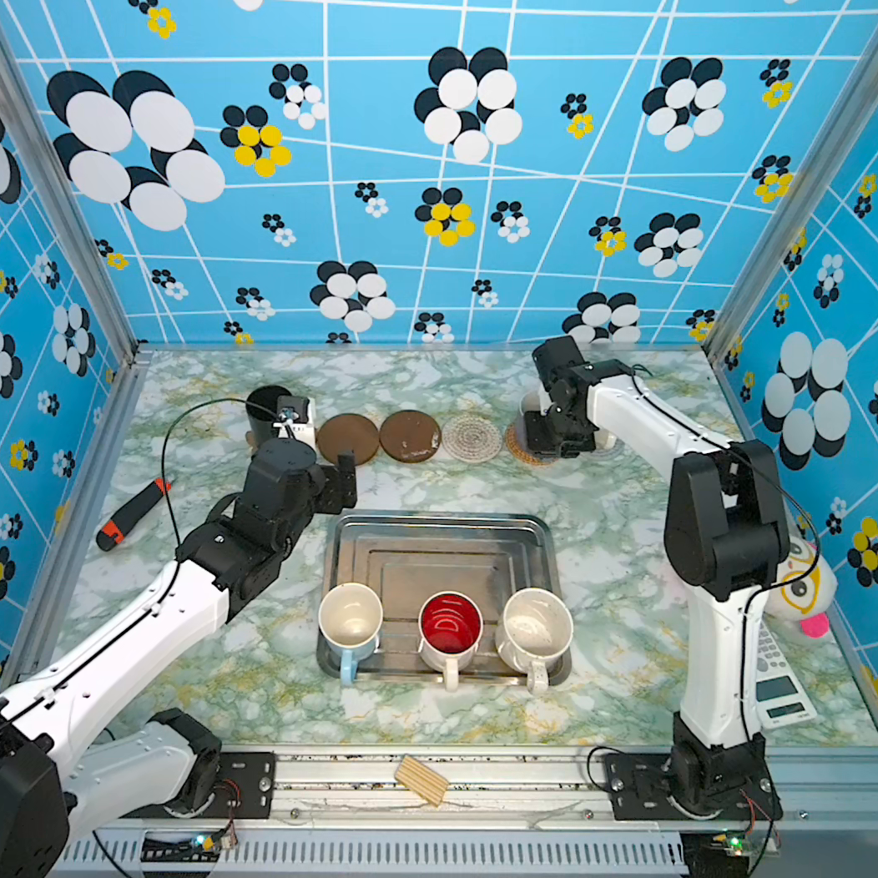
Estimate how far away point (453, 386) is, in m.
1.18
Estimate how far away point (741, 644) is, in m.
0.60
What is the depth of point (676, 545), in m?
0.60
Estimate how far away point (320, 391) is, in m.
1.16
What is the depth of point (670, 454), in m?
0.61
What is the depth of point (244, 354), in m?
1.23
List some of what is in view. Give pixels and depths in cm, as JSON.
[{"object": "white mug blue handle", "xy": [352, 614], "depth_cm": 87.1}, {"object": "red inside mug", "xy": [452, 623], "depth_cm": 86.3}, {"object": "scratched brown round coaster", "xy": [409, 436], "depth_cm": 108.4}, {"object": "white mug", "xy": [535, 628], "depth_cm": 86.5}]
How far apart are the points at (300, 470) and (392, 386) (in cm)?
59.0
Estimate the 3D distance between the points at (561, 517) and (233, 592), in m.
0.61
